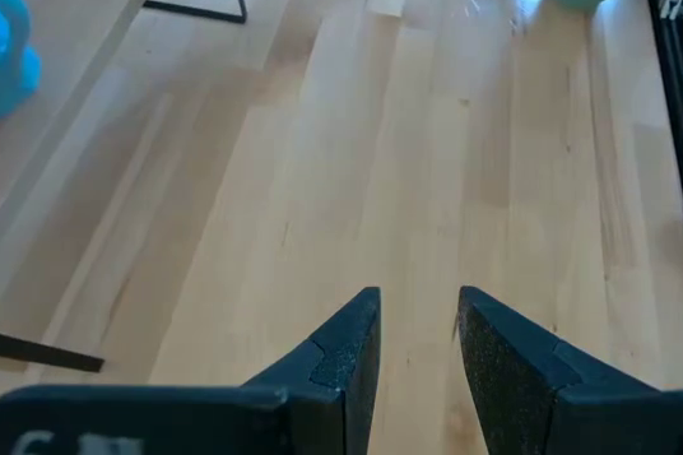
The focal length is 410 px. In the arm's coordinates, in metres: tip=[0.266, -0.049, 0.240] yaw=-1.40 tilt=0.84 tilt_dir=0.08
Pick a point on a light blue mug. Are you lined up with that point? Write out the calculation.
Light blue mug: pixel (3, 61)
Going straight down, the gripper lands at: (362, 400)
Gap right in the picture ~ -0.209 m
Gap up in the picture ~ 0.151 m
Picture right, in the arm's axes = (cos(yaw), sin(yaw)) = (cos(-1.40), sin(-1.40)) = (0.170, -0.985)
Picture up, in the arm's axes = (-sin(yaw), cos(yaw)) = (0.985, 0.170)
Move = gap right * picture right + gap up * picture up = -0.209 * (0.170, -0.985) + 0.151 * (0.985, 0.170) = (0.113, 0.232) m
Target = tip + move = (0.266, -0.049) + (0.113, 0.232) = (0.379, 0.183) m
Distance to move = sqrt(0.113**2 + 0.232**2) = 0.258 m
Lined up (within 0.02 m)? 0.258 >= 0.02, so no
